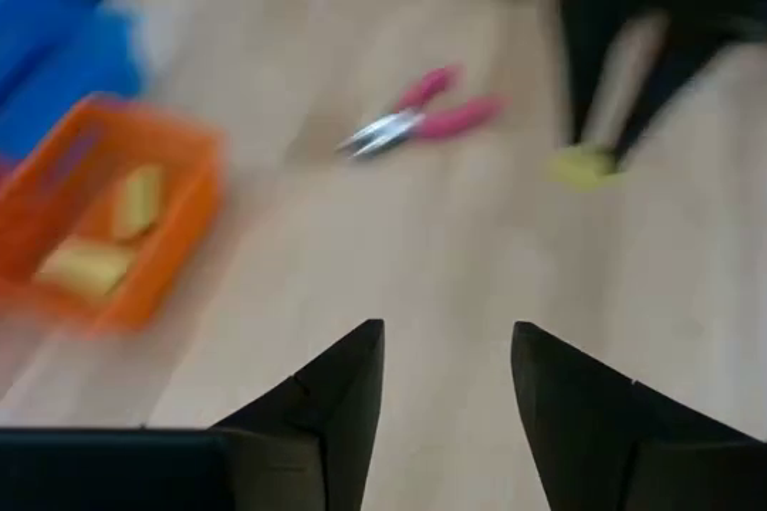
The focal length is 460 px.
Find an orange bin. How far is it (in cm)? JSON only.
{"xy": [112, 136], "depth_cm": 35.2}
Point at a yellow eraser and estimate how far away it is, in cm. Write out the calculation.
Location: (138, 203)
Endpoints: (116, 202), (161, 203)
Size in pixels = sqrt((161 - 116)^2 + (203 - 202)^2) = 45 px
Actual size ≈ 3.5 cm
Depth = focal length * actual size / size in pixels = 460 * 3.5 / 45 = 35.8 cm
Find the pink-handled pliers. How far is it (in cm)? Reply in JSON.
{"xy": [404, 125], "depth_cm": 39.3}
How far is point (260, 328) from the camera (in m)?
0.325
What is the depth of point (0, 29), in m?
0.372
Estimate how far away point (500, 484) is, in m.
0.290
